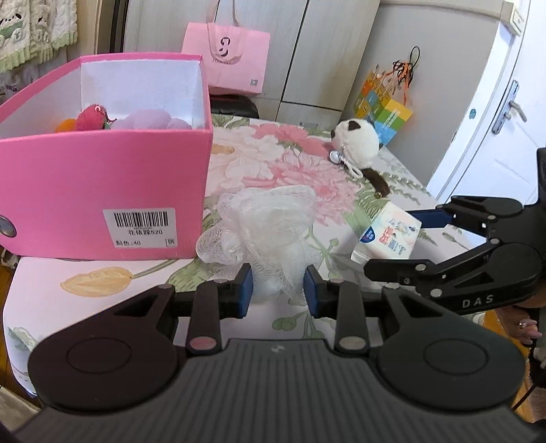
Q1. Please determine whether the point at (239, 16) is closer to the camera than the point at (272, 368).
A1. no

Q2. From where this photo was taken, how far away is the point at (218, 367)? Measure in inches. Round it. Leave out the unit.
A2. 2

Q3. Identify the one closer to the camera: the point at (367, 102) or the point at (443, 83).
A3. point at (443, 83)

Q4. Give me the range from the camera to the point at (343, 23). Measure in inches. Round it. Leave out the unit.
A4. 34

